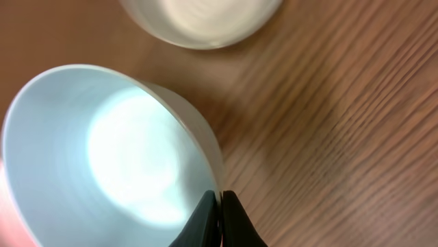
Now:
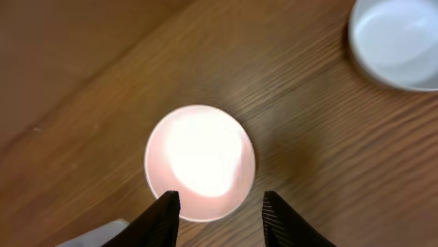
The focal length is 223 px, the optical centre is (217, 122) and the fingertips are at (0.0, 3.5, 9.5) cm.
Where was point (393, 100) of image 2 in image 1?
[228, 59]
